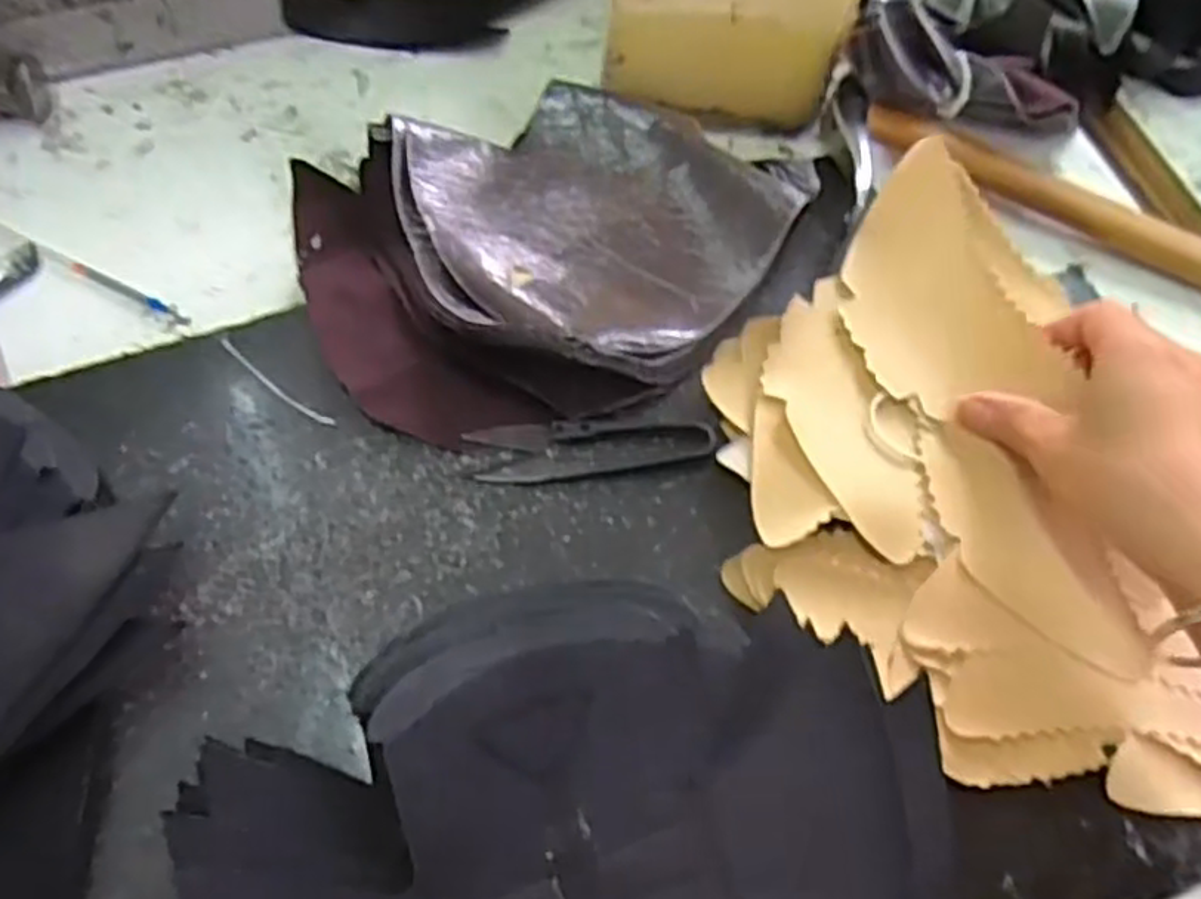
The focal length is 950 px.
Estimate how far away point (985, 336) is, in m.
0.379
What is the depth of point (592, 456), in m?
0.388
